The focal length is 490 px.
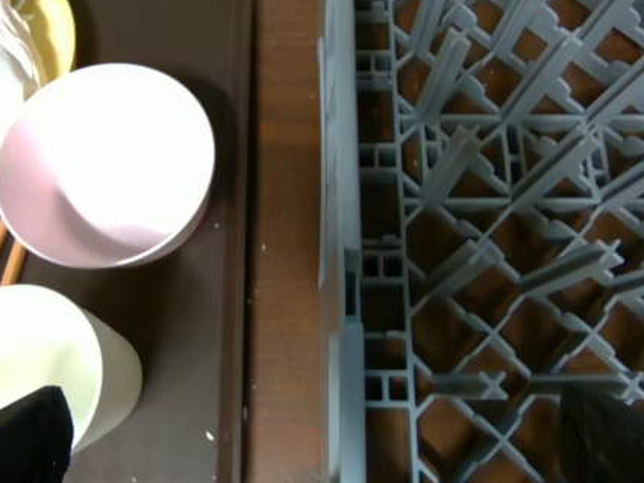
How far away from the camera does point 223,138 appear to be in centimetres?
31.1

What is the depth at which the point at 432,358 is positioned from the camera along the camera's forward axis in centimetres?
27.1

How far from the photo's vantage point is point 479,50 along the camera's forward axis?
0.327 meters

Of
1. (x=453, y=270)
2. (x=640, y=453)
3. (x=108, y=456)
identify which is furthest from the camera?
(x=108, y=456)

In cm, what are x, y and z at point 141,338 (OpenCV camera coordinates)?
(-10.3, 5.5, 27.6)

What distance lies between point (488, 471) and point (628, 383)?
0.100 meters

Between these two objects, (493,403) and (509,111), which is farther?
(509,111)

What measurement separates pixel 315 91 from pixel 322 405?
0.197m

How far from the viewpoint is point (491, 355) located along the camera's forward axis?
26.9 cm

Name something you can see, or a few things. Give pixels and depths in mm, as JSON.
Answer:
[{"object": "grey rack", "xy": [550, 205], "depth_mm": 291}]

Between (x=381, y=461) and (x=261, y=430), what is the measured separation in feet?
0.215

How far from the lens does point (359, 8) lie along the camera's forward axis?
33.4 cm

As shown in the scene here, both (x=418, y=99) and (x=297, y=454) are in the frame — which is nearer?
(x=297, y=454)

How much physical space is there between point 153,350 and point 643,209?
0.297m

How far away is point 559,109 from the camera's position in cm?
31.4

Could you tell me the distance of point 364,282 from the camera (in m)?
0.275

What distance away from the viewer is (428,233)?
0.949ft

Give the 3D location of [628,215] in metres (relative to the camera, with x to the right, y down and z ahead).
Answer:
(0.177, -0.015, 0.290)
